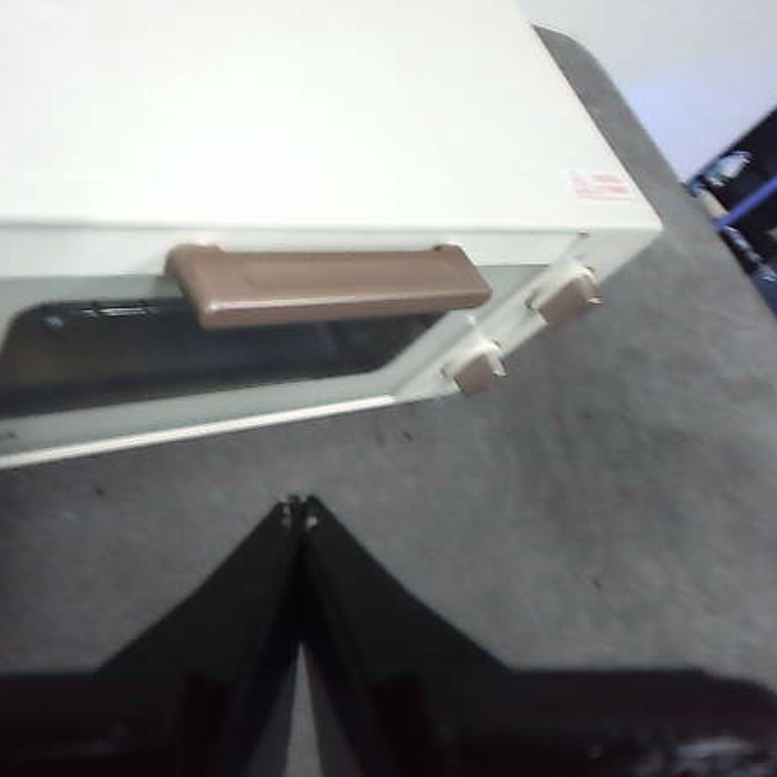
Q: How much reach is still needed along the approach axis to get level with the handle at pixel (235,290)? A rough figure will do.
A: 13 centimeters in the pointing direction.
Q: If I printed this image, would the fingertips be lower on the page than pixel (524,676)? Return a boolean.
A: False.
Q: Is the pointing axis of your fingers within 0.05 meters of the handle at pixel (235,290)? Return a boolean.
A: true
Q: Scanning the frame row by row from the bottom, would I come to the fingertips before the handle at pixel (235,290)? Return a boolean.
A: True.
